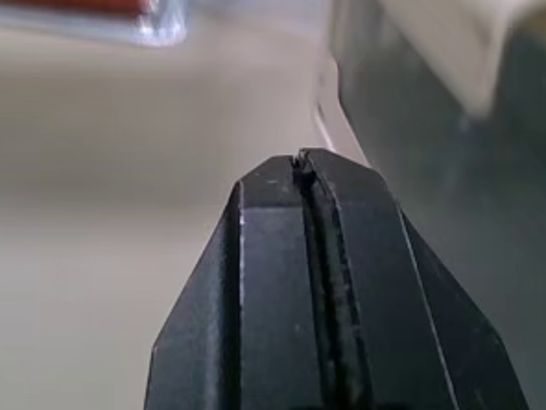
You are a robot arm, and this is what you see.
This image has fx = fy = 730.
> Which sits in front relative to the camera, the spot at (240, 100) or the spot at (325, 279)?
the spot at (325, 279)
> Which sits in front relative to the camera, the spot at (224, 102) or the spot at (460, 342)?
the spot at (460, 342)
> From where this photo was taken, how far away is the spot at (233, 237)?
73mm
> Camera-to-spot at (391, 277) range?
69mm
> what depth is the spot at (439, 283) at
70mm
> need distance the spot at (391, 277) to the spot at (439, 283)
5mm
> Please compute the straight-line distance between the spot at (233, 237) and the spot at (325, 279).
10mm
